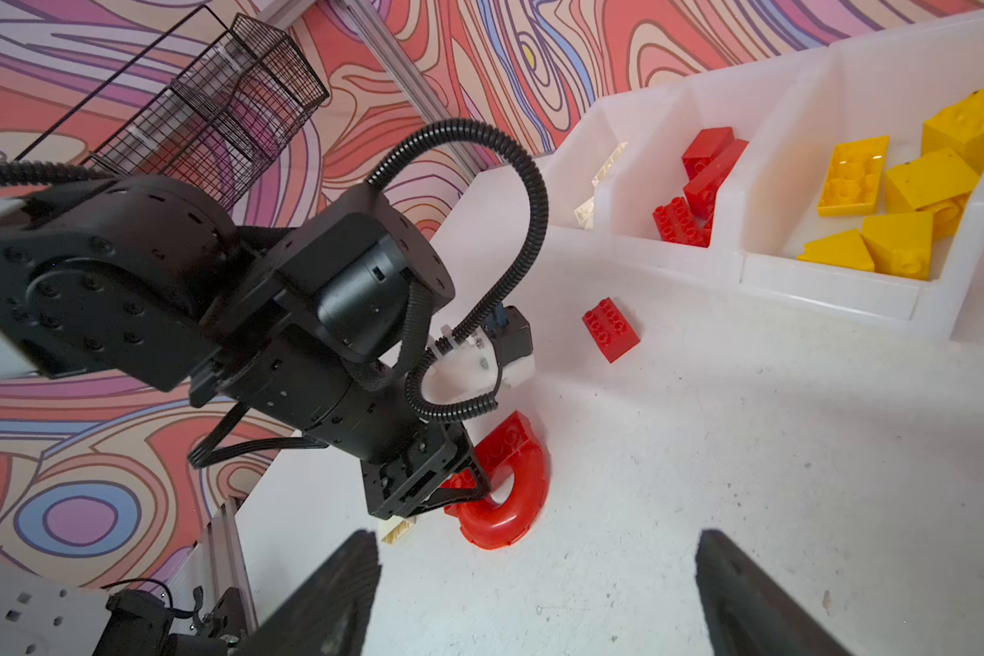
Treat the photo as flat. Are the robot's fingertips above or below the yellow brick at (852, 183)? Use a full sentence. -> In the photo, the robot's fingertips are below the yellow brick at (852, 183).
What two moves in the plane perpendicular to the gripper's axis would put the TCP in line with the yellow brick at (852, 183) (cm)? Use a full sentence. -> To center the yellow brick at (852, 183) on the tool axis, the gripper moves 22.5 cm to the right and 4.9 cm up.
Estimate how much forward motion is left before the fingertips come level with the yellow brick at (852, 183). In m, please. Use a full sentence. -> For the fingertips to be even with the yellow brick at (852, 183), the arm must advance 0.233 m.
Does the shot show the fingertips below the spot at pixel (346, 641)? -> No.
